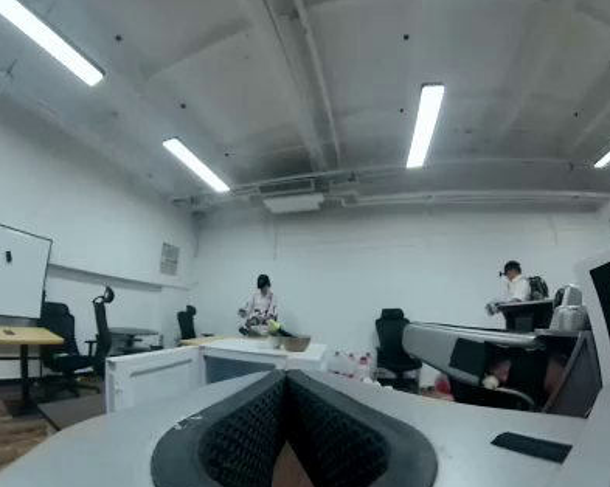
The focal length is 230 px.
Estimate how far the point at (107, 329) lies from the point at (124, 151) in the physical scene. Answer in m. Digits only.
2.41

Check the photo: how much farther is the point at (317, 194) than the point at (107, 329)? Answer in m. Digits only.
1.87

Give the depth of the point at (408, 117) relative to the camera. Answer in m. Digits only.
2.96

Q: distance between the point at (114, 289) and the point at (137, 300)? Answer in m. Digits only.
0.48

